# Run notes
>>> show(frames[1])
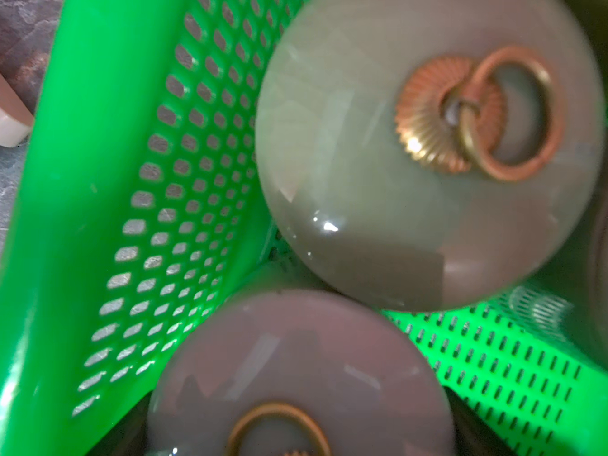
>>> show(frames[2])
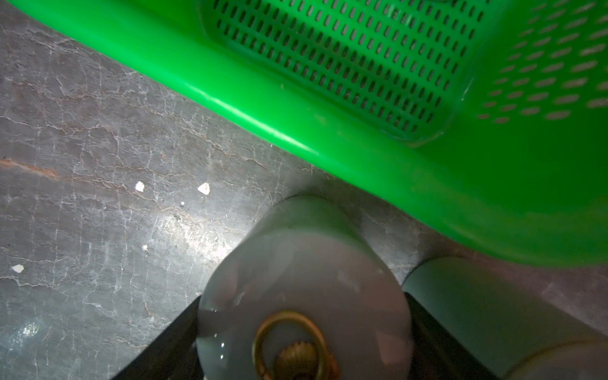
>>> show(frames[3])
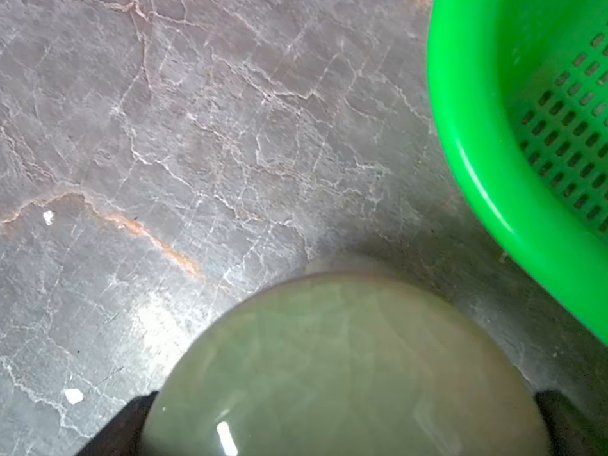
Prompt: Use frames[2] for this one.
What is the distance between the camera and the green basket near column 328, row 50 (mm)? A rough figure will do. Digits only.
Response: 151

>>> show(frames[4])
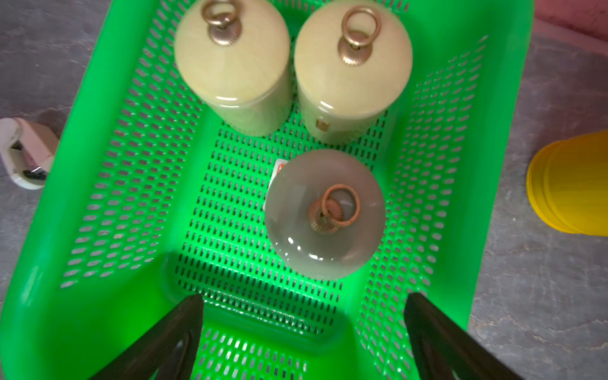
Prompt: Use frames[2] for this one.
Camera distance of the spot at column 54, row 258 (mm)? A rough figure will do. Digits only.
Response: 167

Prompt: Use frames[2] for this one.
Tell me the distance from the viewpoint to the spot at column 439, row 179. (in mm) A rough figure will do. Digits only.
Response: 64

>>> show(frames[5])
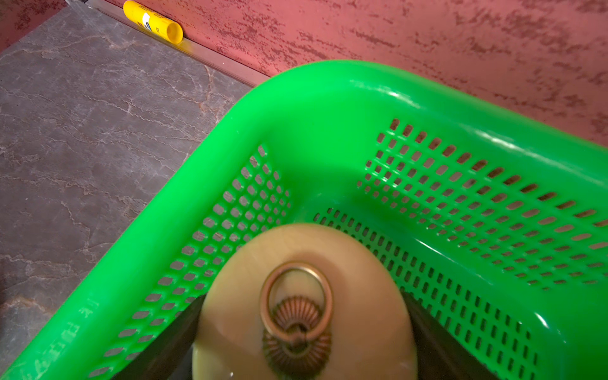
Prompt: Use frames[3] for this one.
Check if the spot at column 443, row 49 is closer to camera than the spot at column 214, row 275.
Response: yes

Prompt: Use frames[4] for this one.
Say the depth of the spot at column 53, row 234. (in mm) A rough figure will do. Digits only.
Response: 137

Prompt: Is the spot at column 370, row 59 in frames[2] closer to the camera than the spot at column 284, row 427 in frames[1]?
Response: no

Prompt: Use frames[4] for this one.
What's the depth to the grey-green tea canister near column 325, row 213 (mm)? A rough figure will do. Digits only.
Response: 131

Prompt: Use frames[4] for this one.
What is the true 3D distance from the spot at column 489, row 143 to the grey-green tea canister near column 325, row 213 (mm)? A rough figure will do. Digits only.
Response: 113

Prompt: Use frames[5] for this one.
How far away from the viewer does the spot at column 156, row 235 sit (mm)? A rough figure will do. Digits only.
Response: 96

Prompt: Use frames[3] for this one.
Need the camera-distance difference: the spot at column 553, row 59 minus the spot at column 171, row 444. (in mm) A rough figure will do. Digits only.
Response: 105

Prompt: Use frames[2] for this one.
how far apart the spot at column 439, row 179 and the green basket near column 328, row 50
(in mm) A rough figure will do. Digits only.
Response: 126

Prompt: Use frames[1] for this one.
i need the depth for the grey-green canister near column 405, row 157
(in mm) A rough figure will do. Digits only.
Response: 70

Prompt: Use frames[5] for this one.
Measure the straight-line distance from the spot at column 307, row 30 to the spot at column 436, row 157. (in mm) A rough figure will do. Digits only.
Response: 156

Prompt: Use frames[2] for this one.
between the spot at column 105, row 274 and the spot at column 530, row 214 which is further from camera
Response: spot at column 105, row 274

